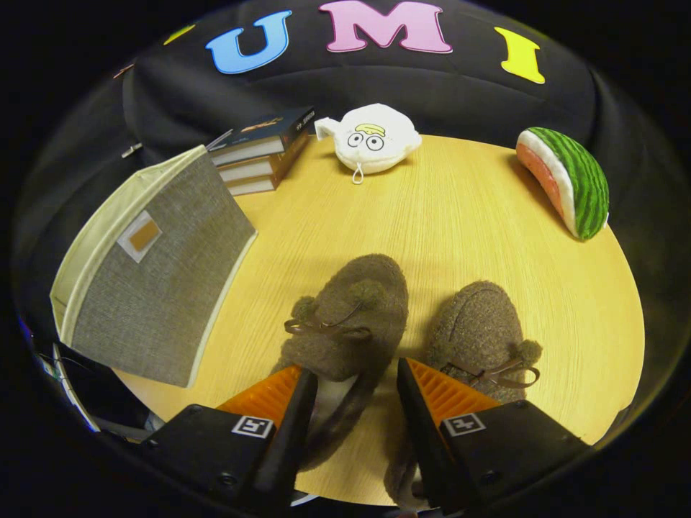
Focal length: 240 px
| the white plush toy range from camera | 0.341m |
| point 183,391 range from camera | 0.192m |
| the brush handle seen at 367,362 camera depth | brush handle not found |
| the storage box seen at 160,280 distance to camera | 0.176m |
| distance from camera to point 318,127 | 0.382m |
